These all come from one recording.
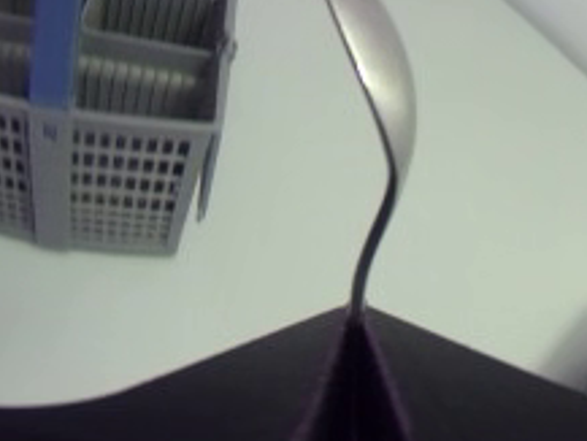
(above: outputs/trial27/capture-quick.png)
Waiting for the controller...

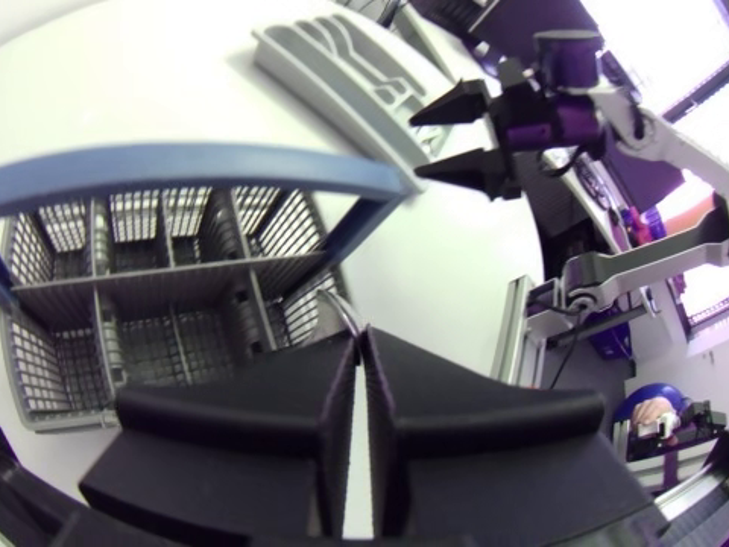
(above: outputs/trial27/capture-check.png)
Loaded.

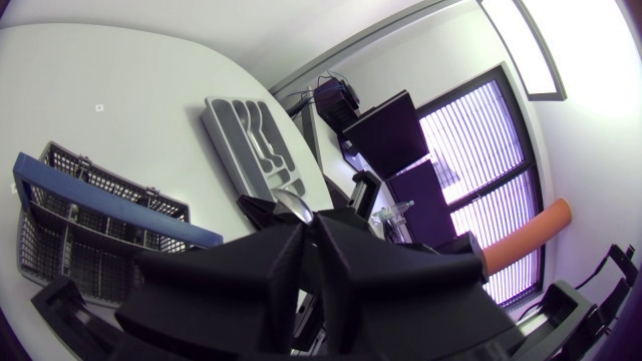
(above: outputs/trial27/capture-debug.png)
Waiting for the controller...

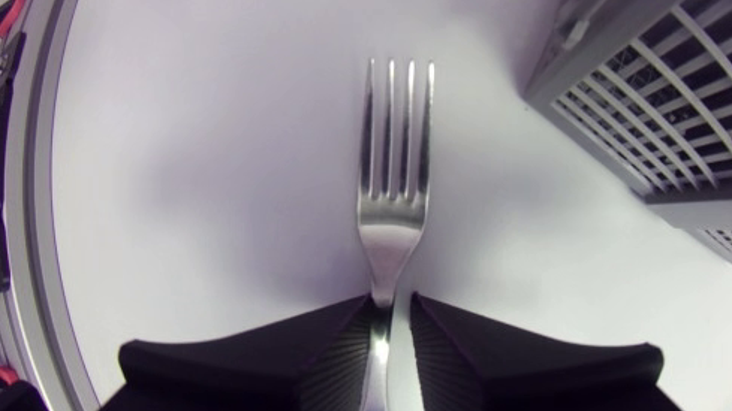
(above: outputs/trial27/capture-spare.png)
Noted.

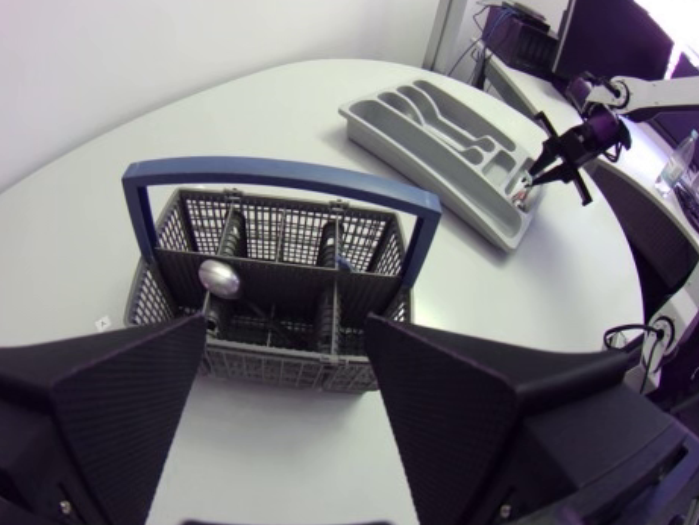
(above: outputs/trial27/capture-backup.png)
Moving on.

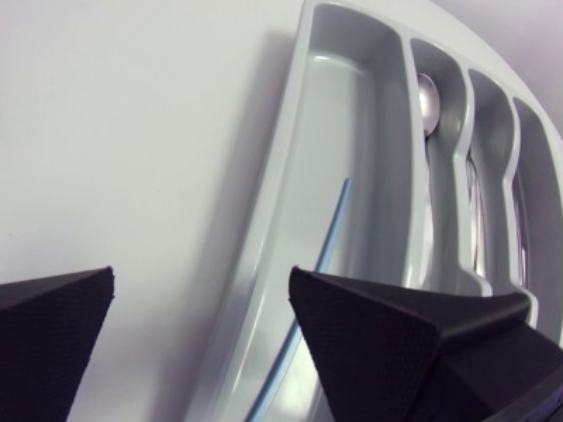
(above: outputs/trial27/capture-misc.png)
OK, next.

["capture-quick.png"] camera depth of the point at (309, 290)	37.2 centimetres
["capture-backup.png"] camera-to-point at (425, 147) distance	56.1 centimetres
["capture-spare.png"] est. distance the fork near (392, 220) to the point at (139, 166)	11.6 centimetres
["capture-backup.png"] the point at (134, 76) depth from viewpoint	47.6 centimetres
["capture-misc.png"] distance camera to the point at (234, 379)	15.9 centimetres
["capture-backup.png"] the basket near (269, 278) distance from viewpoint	28.5 centimetres
